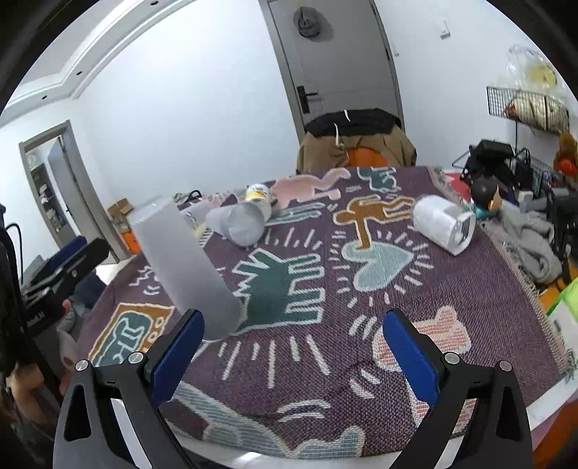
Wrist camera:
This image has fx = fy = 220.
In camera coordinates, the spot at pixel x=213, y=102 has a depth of 147.4 centimetres.
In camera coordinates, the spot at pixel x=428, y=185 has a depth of 45.9 centimetres.
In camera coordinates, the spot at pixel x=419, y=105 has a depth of 107.6 centimetres.
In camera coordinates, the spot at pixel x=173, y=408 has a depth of 18.5 centimetres.
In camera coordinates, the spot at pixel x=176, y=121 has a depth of 155.8 centimetres.
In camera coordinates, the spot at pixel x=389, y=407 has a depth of 15.2 centimetres.
